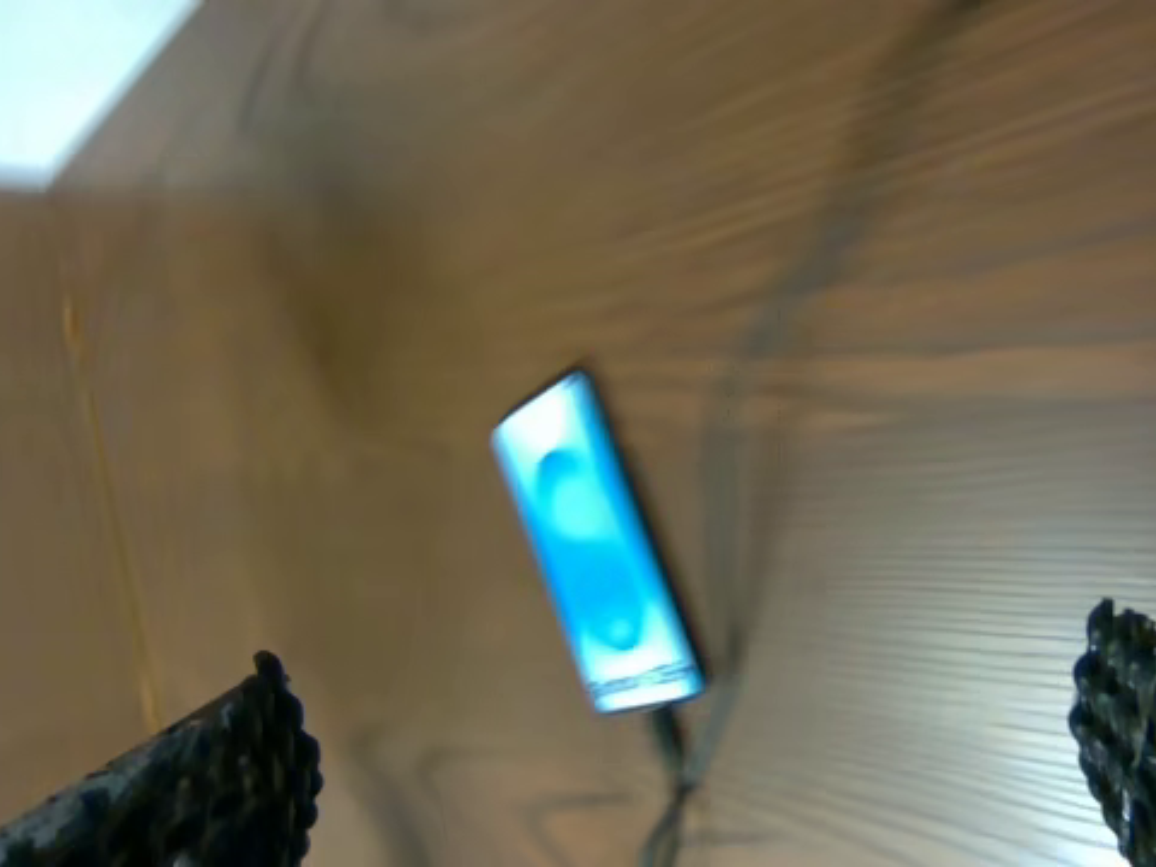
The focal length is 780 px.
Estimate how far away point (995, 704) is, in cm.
26.9
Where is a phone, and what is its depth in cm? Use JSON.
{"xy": [562, 468], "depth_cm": 37.7}
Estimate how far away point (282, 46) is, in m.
0.493
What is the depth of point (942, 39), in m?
0.244
